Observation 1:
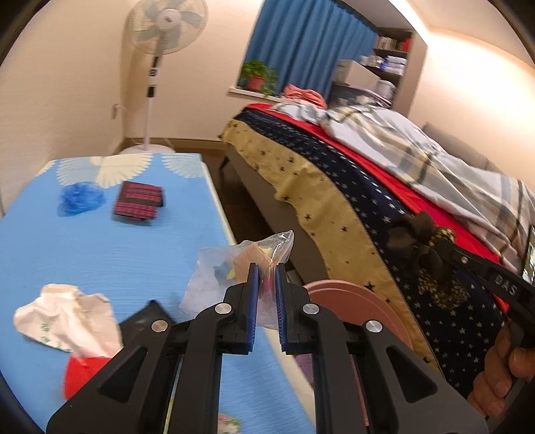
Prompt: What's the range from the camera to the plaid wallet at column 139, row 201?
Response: about 259 mm

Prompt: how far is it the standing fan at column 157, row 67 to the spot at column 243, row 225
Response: about 1018 mm

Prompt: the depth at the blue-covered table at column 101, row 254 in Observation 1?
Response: about 198 mm

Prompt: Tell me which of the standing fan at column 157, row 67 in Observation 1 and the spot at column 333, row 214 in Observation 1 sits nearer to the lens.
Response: the spot at column 333, row 214 in Observation 1

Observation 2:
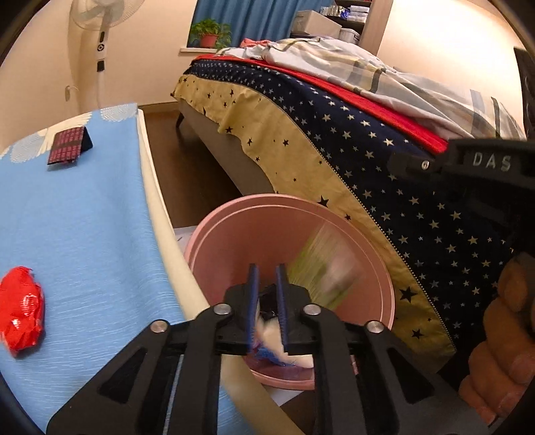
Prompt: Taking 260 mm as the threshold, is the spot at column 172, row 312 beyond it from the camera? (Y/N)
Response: N

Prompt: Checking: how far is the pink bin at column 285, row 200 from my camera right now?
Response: about 296 mm

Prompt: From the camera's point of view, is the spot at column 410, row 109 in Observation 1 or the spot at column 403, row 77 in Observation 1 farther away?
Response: the spot at column 410, row 109 in Observation 1

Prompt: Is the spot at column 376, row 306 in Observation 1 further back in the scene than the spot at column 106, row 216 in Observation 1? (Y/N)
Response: Y

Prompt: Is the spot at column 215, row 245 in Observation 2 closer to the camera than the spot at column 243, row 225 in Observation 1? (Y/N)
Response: Y

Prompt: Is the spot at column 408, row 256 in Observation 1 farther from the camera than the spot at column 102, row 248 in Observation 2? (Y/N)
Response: Y

